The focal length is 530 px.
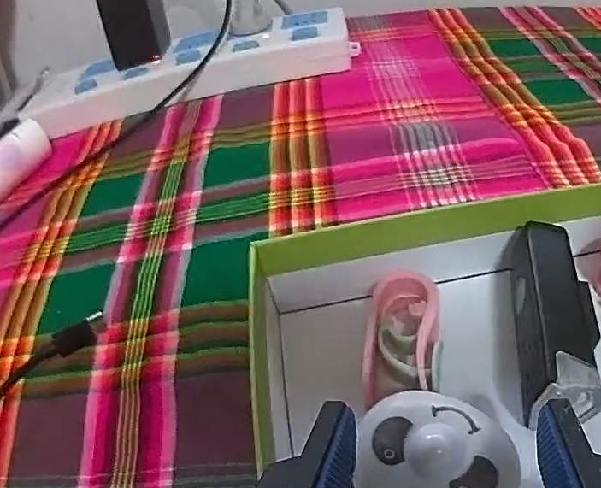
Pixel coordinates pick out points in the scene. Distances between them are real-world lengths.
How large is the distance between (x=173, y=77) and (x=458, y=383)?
279 millimetres

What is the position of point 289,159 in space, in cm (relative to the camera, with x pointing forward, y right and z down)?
(26.9, -0.7, -4.3)

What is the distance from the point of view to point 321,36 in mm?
335

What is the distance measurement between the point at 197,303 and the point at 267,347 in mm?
59

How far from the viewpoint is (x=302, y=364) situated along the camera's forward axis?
17.3 cm

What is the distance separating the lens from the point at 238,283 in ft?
0.682

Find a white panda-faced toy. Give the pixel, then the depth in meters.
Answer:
(438, 482), 0.116 meters

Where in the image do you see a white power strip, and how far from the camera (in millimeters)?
(207, 63), 338 millimeters

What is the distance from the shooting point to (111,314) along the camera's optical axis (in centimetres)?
21.2

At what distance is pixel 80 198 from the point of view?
0.941ft

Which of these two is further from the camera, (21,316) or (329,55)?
(329,55)

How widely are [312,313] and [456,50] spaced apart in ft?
0.827

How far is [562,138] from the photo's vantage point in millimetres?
244

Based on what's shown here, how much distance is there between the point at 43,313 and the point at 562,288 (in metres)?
0.214

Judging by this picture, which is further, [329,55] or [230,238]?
[329,55]

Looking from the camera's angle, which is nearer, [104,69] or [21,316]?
[21,316]

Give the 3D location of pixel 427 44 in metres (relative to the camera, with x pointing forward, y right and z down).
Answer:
(0.365, 0.088, -0.150)

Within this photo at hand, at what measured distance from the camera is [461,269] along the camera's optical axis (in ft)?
0.595

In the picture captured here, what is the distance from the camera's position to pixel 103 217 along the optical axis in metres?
0.267

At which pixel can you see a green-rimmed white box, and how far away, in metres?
[446, 223], 0.169 metres
